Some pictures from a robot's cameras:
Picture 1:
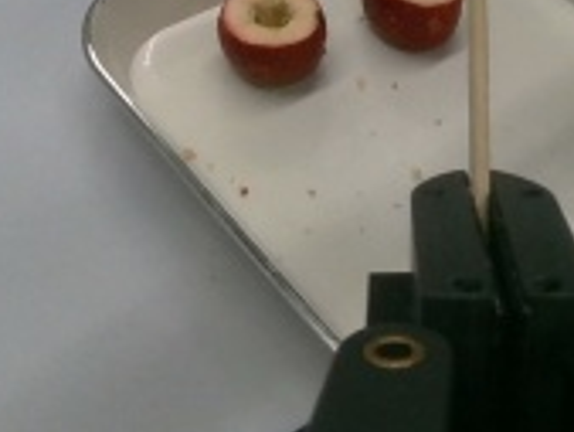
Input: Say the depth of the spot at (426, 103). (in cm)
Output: 20.5cm
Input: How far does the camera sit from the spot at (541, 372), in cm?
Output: 7.6cm
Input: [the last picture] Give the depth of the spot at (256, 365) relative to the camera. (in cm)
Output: 16.4cm
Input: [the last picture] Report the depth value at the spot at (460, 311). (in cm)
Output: 7.8cm
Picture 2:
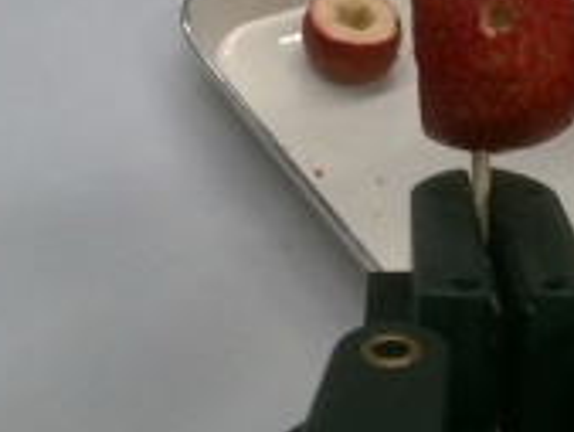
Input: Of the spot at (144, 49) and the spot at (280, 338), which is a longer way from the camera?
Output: The spot at (144, 49)
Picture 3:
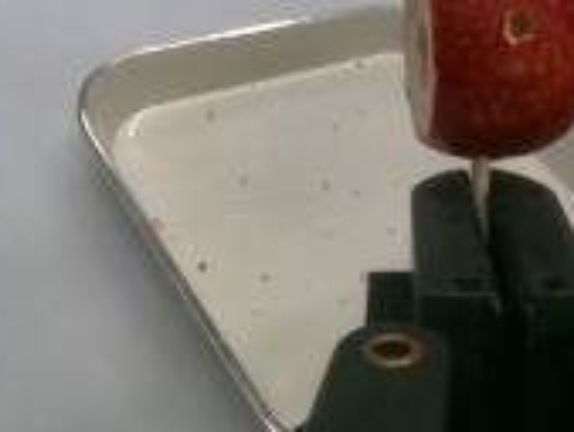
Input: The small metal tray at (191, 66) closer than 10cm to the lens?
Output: No
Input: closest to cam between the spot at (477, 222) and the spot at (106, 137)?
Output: The spot at (477, 222)
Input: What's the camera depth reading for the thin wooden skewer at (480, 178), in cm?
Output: 9.6cm
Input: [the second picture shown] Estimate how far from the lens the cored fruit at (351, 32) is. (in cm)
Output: 20.7cm
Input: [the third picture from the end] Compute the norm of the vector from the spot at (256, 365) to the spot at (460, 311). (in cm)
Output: 9.2cm
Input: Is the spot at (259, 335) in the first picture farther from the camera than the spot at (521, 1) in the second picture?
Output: Yes
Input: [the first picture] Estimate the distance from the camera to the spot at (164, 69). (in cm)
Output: 21.3cm
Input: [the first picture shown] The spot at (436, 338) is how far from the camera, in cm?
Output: 7.3cm
